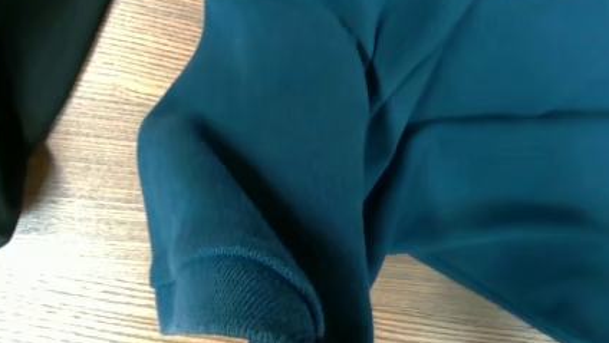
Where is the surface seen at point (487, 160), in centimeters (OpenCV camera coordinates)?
(12.0, -0.7, 30.5)

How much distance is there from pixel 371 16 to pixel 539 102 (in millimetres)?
127

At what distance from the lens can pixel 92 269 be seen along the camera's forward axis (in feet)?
0.988

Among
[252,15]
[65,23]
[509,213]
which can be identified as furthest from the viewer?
[509,213]

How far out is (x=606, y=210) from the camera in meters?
0.324

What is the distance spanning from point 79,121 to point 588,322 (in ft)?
1.270

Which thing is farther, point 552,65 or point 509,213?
point 509,213

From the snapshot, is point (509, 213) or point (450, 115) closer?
point (450, 115)

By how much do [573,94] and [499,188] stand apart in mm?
75

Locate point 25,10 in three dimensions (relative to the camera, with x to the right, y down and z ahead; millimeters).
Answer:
(-142, -82, 239)

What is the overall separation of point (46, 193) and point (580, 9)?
1.110ft

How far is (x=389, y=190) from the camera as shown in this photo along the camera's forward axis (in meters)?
0.296

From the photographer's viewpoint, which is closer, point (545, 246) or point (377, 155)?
point (377, 155)

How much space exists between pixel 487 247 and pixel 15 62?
12.34 inches

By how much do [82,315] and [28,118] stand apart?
0.136 m

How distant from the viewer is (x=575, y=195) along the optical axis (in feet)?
1.044

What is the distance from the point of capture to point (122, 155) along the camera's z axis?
282 mm

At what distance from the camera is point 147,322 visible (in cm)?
31.7

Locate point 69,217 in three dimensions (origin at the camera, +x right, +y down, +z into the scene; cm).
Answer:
(-14.7, 2.9, 28.9)

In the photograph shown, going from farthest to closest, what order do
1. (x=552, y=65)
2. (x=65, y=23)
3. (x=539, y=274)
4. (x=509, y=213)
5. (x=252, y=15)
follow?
(x=539, y=274), (x=509, y=213), (x=552, y=65), (x=65, y=23), (x=252, y=15)

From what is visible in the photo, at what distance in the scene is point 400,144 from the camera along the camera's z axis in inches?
11.55

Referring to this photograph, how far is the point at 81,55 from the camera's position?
0.260m

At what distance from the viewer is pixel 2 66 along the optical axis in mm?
249
